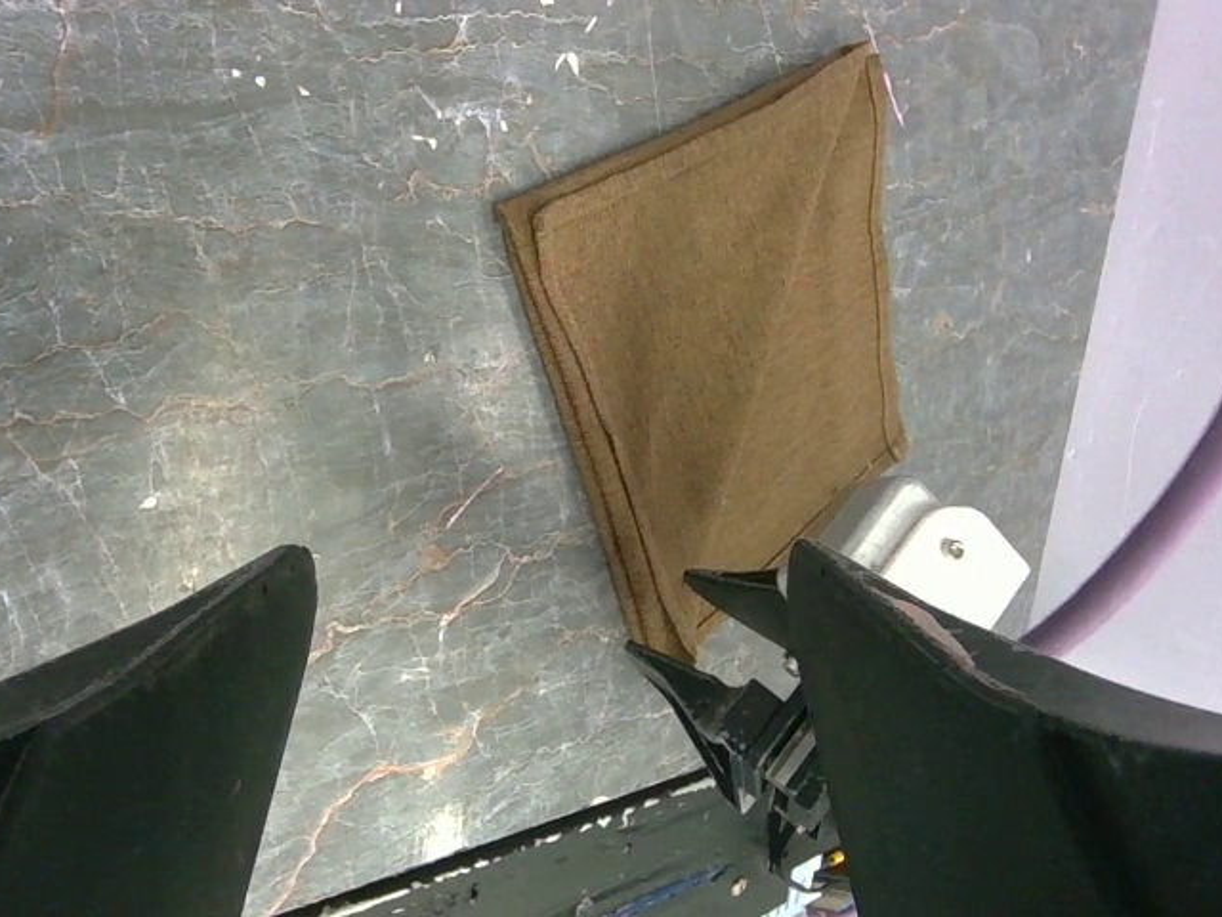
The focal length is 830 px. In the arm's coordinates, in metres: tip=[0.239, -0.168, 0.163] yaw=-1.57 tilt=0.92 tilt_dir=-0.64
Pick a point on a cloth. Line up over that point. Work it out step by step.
Cloth: pixel (697, 256)
Going straight down, the gripper lands at: (253, 449)
Gap right in the image ≈ 0.204 m
Gap up in the image ≈ 0.066 m
Image right, in the arm's axes = (cos(yaw), sin(yaw)) = (cos(-1.57), sin(-1.57)) = (0.001, -1.000)
Image up, in the arm's axes = (-sin(yaw), cos(yaw)) = (1.000, 0.001)
Move = gap right × image right + gap up × image up = 0.204 × (0.001, -1.000) + 0.066 × (1.000, 0.001) = (0.066, -0.204) m
Target = tip + move = (0.239, -0.168) + (0.066, -0.204) = (0.305, -0.372) m
Length of the move = √(0.066² + (-0.204)²) = 0.214 m
Lined up before moving (within 0.02 m)? 0.214 ≥ 0.02, so no
